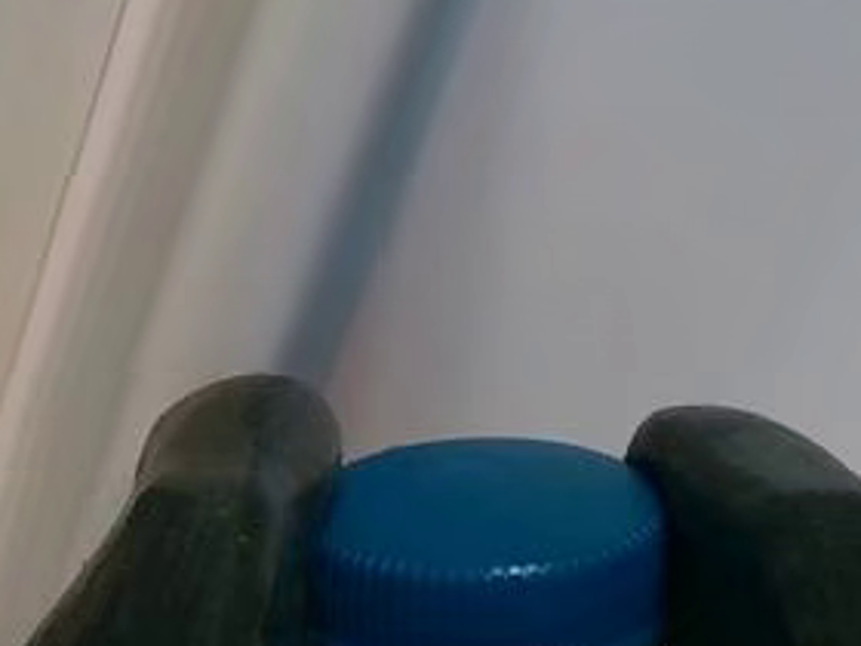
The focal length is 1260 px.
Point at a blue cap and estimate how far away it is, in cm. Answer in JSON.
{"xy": [490, 570], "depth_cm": 8.2}
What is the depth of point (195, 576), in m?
0.070
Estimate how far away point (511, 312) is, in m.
0.167
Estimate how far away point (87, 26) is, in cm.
13.9
